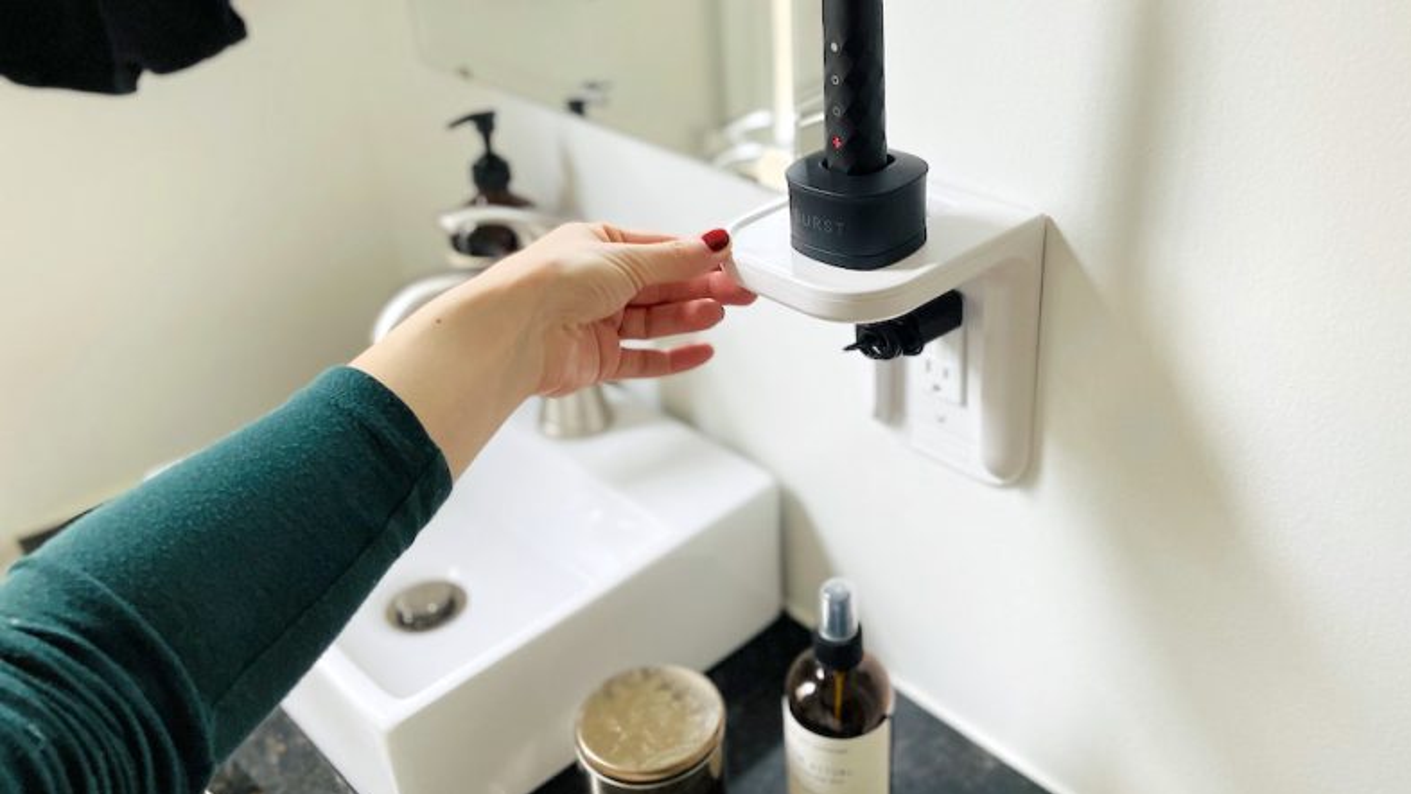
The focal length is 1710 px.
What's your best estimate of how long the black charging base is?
65 mm.
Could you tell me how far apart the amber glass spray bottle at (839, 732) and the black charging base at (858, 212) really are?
326 mm.
